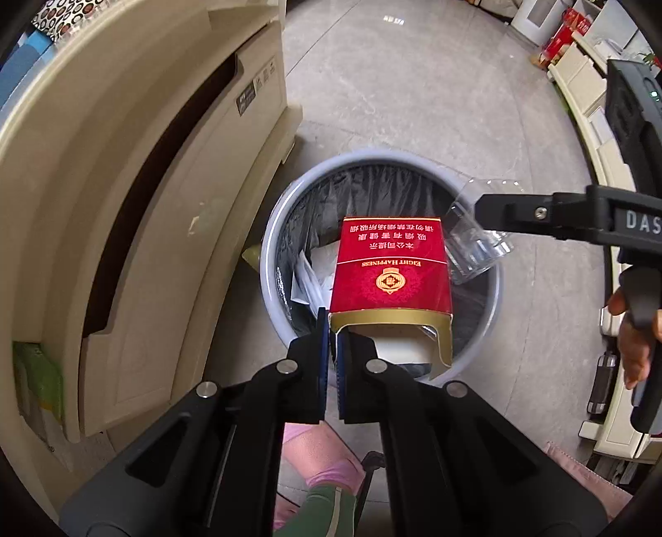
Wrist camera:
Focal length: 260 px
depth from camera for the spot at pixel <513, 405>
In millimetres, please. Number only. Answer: 419
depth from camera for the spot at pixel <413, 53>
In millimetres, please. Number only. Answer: 688
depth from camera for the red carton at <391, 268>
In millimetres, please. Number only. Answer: 115
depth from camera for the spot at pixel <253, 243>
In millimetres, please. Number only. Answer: 467
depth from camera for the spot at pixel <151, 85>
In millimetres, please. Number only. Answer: 126
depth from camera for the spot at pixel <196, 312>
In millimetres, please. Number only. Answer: 342
